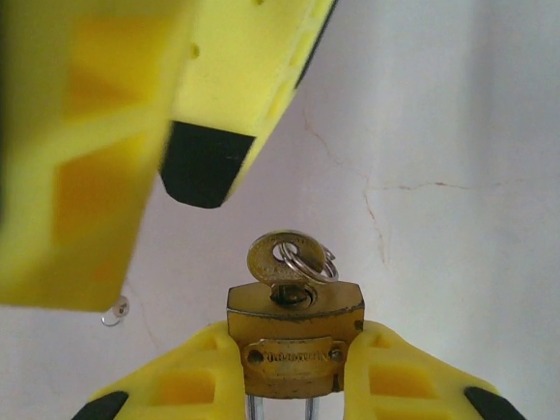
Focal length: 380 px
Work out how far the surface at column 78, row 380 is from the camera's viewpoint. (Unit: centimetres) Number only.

28.2

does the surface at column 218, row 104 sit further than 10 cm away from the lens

no

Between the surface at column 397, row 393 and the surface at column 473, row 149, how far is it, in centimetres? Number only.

12.8

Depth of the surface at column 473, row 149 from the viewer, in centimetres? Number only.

16.4

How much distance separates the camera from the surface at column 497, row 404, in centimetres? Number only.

5.9

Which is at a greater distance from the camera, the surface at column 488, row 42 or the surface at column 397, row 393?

surface at column 488, row 42

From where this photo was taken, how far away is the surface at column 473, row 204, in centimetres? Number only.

16.2

